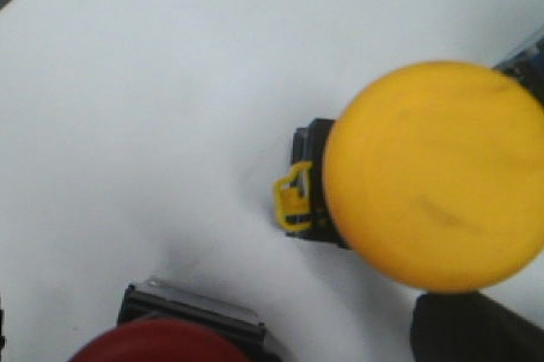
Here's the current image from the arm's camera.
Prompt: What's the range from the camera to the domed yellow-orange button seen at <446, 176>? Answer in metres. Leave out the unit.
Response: 0.09

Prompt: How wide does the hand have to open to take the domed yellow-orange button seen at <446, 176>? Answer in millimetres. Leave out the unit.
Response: 37

